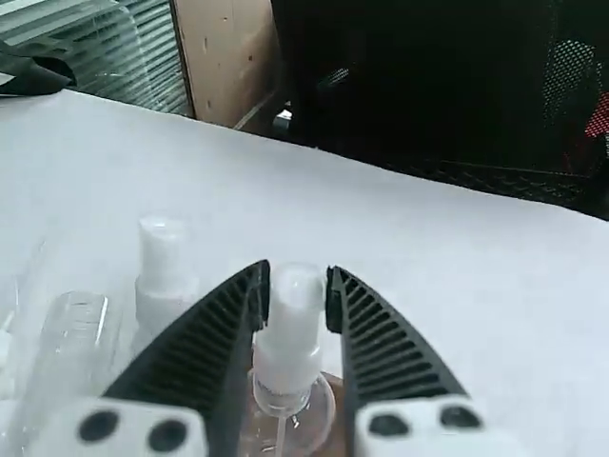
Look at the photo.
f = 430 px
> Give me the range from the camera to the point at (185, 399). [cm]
8.3 centimetres.
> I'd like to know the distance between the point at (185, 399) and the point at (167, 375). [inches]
0.3 inches.
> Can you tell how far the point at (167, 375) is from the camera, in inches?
3.5 inches.
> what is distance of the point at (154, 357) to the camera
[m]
0.094 metres.
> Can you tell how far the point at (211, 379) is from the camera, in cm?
8.9 centimetres.
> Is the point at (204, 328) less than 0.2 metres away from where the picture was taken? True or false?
True.
